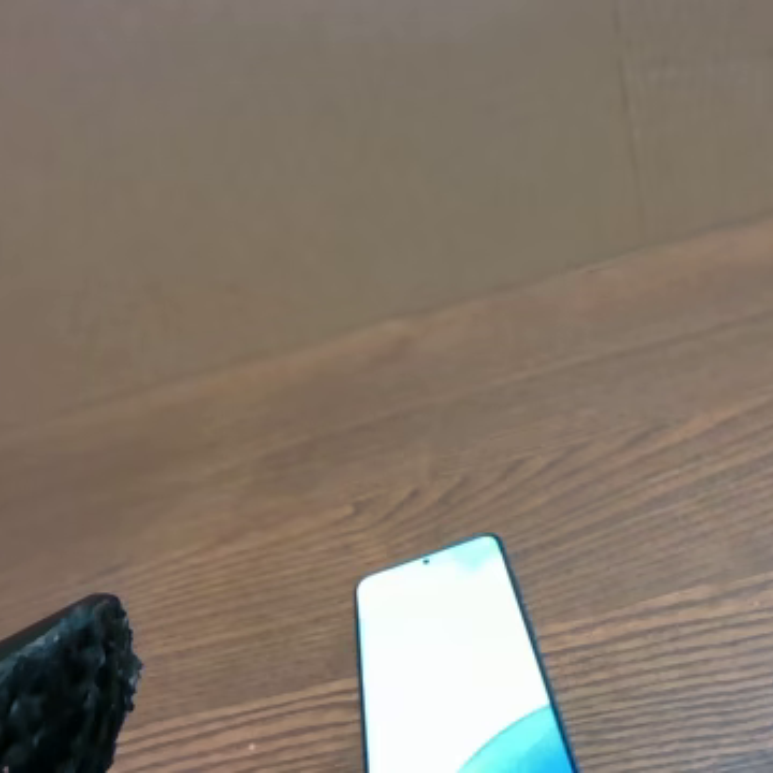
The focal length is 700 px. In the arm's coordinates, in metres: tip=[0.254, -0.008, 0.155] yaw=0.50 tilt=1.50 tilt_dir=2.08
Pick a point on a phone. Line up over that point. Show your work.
Phone: at (460, 709)
Spot straight below the gripper: below the picture
Offset right in the picture ≈ -0.045 m
Offset up in the picture ≈ 0.103 m
Picture right, in the arm's axes = (cos(yaw), sin(yaw)) = (cos(0.50), sin(0.50)) = (0.878, 0.479)
Picture up, in the arm's axes = (-sin(yaw), cos(yaw)) = (-0.479, 0.878)
Move = offset right * picture right + offset up * picture up = -0.045 * (0.878, 0.479) + 0.103 * (-0.479, 0.878) = (-0.089, 0.069) m
Goal = tip + move = (0.254, -0.008) + (-0.089, 0.069) = (0.165, 0.061) m
Distance to move = sqrt((-0.089)^2 + 0.069^2) = 0.113 m
Lined up before the move (within 0.02 m)? 0.113 >= 0.02, so no
